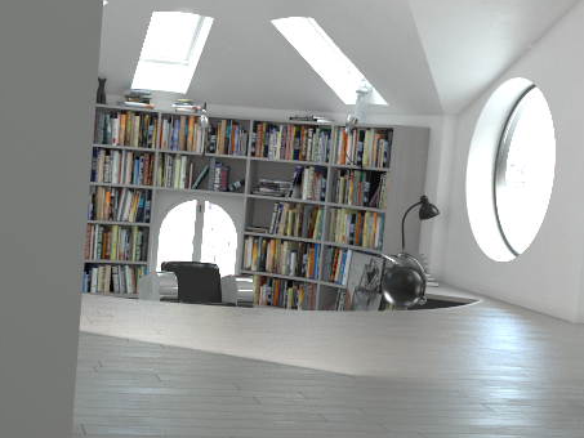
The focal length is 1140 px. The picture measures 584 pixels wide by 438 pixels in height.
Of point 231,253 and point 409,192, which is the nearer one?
point 409,192

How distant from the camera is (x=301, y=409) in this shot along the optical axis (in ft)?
14.9

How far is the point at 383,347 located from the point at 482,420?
65.7 inches

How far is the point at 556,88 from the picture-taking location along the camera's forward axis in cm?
863

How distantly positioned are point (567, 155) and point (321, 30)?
10.9 feet

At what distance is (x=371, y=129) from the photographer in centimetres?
1075

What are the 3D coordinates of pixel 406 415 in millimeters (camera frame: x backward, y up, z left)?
(-4598, -789, -458)

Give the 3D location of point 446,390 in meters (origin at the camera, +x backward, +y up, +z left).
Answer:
(-5.19, -0.78, -0.70)

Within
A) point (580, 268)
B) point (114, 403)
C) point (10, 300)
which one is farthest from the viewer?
point (580, 268)

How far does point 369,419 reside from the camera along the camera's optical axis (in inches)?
176

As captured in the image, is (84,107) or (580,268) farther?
(580,268)

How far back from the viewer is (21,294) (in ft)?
10.5

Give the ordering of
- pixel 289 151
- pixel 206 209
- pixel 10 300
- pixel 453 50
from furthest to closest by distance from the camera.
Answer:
pixel 206 209 > pixel 289 151 > pixel 453 50 > pixel 10 300

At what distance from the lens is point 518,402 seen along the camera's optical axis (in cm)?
508

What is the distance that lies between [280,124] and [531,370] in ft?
20.3

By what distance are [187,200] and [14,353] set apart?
8.85m

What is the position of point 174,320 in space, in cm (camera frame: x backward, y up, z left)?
(-656, -59, 68)

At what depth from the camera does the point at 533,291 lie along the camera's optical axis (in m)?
8.73

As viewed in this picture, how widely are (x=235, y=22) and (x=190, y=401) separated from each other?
674cm

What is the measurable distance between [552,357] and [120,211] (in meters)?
5.96

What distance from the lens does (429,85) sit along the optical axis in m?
9.70

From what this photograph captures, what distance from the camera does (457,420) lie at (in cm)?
459

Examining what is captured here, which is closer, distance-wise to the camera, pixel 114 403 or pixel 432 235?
pixel 114 403
